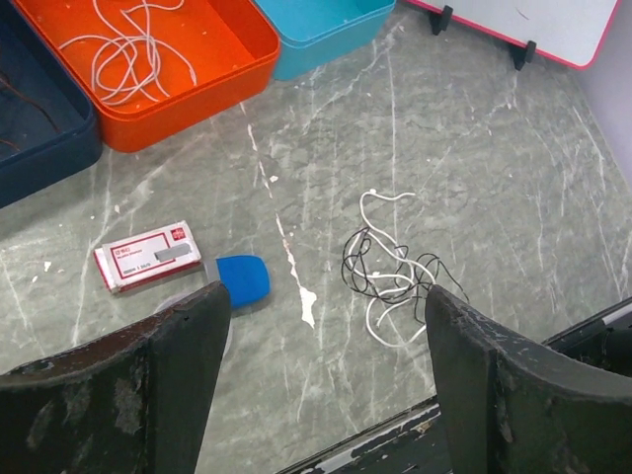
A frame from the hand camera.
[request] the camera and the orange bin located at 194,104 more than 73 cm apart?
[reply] No.
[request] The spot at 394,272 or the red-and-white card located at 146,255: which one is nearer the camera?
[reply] Pretty sure it's the red-and-white card located at 146,255.
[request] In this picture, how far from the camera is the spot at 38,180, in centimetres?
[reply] Somewhere near 34.1 cm.
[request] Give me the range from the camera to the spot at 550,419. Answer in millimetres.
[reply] The spot at 550,419 sits about 58 mm away.
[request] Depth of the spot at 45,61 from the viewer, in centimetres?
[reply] Depth: 36.4 cm.
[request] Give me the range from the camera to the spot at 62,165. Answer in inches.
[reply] The camera is 13.6 in from the spot at 62,165.
